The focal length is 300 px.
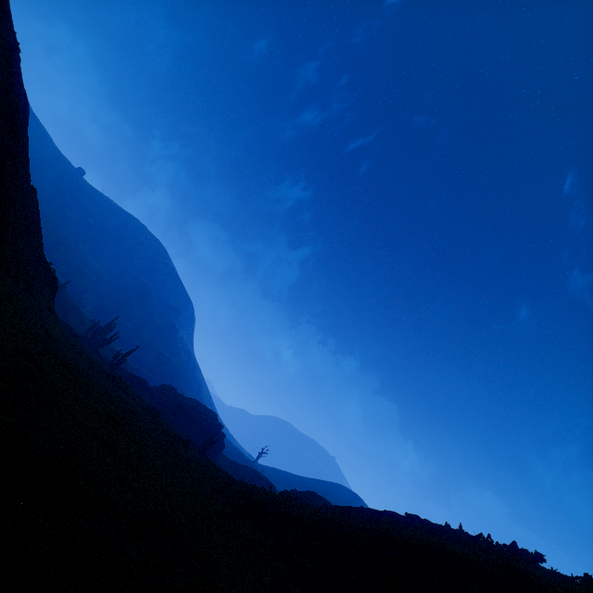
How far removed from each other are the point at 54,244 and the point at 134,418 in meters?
81.5

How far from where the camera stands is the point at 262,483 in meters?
48.6

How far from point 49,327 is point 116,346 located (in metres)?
63.0

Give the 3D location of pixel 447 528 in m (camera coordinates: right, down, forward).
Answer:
(6.77, 10.43, 13.33)

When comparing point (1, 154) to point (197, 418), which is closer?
point (1, 154)

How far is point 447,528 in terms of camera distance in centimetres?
1333

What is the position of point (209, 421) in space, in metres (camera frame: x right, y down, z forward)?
(-13.17, 18.94, 45.06)

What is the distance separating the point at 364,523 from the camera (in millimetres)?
12688

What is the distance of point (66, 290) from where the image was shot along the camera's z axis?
61.8 m

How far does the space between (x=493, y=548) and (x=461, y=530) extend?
3.43 meters

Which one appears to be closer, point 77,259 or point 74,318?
point 74,318

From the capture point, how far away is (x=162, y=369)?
76750 millimetres

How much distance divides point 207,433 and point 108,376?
26547mm

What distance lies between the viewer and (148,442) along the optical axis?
1104cm

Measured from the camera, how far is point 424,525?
13.0 m

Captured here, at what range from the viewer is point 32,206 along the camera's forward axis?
1625 centimetres

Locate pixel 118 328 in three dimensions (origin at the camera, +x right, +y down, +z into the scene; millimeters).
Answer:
(-44779, 8025, 74438)

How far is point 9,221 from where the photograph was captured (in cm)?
1247

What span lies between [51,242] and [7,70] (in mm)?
78757

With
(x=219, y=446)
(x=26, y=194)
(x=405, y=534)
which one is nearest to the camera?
(x=405, y=534)

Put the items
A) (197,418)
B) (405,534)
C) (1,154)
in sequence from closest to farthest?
1. (405,534)
2. (1,154)
3. (197,418)

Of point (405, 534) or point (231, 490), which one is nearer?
point (405, 534)

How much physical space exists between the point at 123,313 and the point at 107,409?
7953 centimetres
